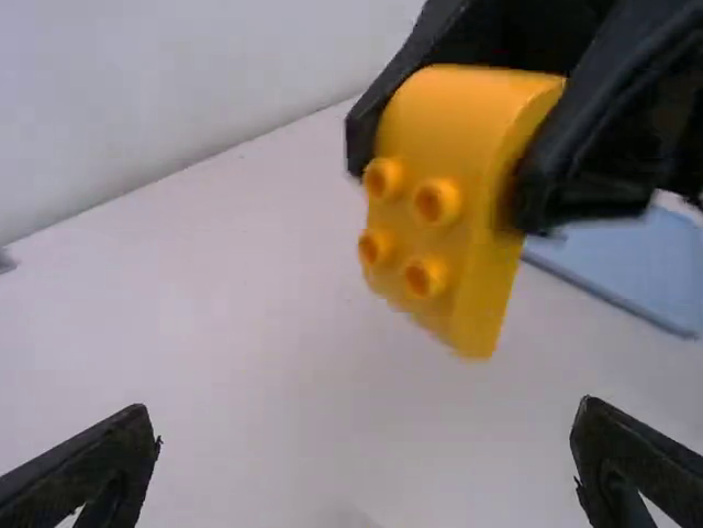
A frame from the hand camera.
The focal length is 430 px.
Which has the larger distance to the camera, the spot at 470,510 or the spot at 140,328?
It's the spot at 140,328.
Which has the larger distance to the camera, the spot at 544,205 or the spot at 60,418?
It's the spot at 60,418.
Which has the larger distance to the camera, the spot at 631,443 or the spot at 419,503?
It's the spot at 419,503.
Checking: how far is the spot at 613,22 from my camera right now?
8.7 cm, roughly.
